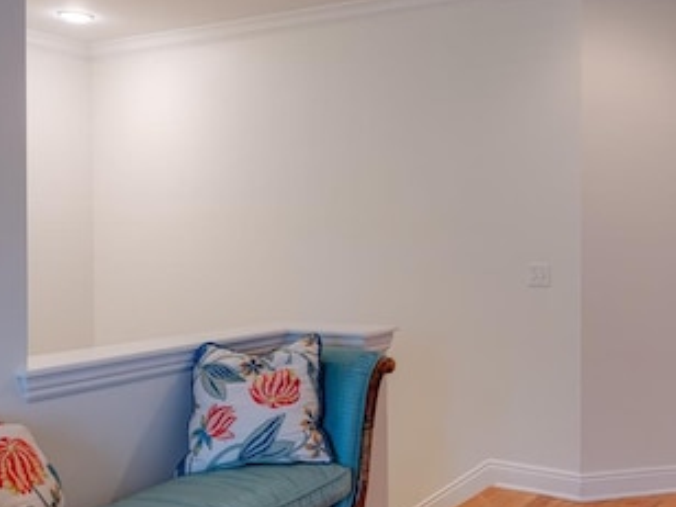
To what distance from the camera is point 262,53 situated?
4.94 meters

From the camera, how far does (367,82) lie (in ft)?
14.7

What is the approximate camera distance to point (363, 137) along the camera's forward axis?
4.52 meters

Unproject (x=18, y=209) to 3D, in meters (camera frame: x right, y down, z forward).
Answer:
(-0.89, -0.13, 2.47)

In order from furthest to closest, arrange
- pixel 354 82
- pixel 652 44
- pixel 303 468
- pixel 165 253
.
pixel 165 253 → pixel 354 82 → pixel 652 44 → pixel 303 468

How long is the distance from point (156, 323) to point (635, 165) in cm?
328

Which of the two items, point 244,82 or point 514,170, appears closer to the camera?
point 514,170

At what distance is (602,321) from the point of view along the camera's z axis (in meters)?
3.78

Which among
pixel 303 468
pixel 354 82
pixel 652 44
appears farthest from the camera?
pixel 354 82

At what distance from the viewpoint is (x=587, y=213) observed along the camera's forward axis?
374 cm

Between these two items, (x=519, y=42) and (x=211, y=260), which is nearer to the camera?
(x=519, y=42)

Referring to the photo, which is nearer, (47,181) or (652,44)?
(652,44)

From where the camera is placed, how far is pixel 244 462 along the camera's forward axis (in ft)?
8.46

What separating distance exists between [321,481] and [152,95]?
3.60 m

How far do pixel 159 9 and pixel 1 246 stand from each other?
2.69 metres

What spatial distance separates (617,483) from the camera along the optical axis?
149 inches

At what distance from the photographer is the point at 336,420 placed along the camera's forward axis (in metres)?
2.71

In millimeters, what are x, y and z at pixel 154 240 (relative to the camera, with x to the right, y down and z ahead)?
(-1161, -87, 5516)

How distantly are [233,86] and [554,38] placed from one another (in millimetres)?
2107

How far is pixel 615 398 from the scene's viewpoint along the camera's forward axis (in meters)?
3.81

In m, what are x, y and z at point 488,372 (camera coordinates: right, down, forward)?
(0.78, 0.61, 4.07)

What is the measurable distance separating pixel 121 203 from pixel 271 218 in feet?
4.16

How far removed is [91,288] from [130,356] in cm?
337
